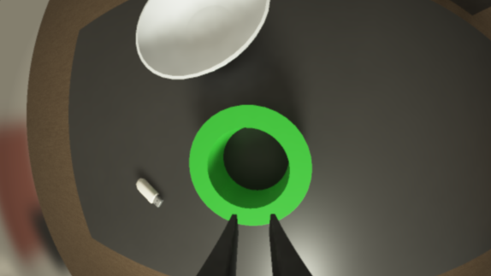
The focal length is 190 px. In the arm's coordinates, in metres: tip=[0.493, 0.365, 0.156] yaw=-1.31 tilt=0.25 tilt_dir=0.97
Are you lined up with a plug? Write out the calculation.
Plug: at (149, 192)
Going straight down, the gripper lands at: (270, 168)
Error right in the picture ≈ -0.169 m
Error up in the picture ≈ -0.042 m
Picture right, in the arm's axes = (cos(yaw), sin(yaw)) = (cos(-1.31), sin(-1.31)) = (0.258, -0.966)
Picture up, in the arm's axes = (-sin(yaw), cos(yaw)) = (0.966, 0.258)
Move = error right × picture right + error up × picture up = -0.169 × (0.258, -0.966) + (-0.042) × (0.966, 0.258) = (-0.084, 0.152) m
Goal = tip + move = (0.493, 0.365) + (-0.084, 0.152) = (0.409, 0.517) m
Distance to move = √((-0.084)² + 0.152²) = 0.174 m
Lined up (within 0.02 m)? 0.174 ≥ 0.02, so no
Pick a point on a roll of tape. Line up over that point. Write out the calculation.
Roll of tape: at (235, 195)
Going straight down, the gripper lands at: (270, 168)
Error right in the picture ≈ -0.034 m
Error up in the picture ≈ -0.023 m
Picture right, in the arm's axes = (cos(yaw), sin(yaw)) = (cos(-1.31), sin(-1.31)) = (0.258, -0.966)
Picture up, in the arm's axes = (-sin(yaw), cos(yaw)) = (0.966, 0.258)
Move = error right × picture right + error up × picture up = -0.034 × (0.258, -0.966) + (-0.023) × (0.966, 0.258) = (-0.031, 0.027) m
Goal = tip + move = (0.493, 0.365) + (-0.031, 0.027) = (0.462, 0.392) m
Distance to move = √((-0.031)² + 0.027²) = 0.041 m
Lined up before the move (within 0.02 m)? 0.041 ≥ 0.02, so no
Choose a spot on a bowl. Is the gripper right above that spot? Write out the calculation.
Bowl: at (202, 18)
Going straight down, the gripper lands at: (270, 168)
Error right in the picture ≈ -0.085 m
Error up in the picture ≈ 0.188 m
Picture right, in the arm's axes = (cos(yaw), sin(yaw)) = (cos(-1.31), sin(-1.31)) = (0.258, -0.966)
Picture up, in the arm's axes = (-sin(yaw), cos(yaw)) = (0.966, 0.258)
Move = error right × picture right + error up × picture up = -0.085 × (0.258, -0.966) + 0.188 × (0.966, 0.258) = (0.160, 0.131) m
Goal = tip + move = (0.493, 0.365) + (0.160, 0.131) = (0.653, 0.496) m
Distance to move = √(0.160² + 0.131²) = 0.207 m
Lined up (within 0.02 m)? 0.207 ≥ 0.02, so no
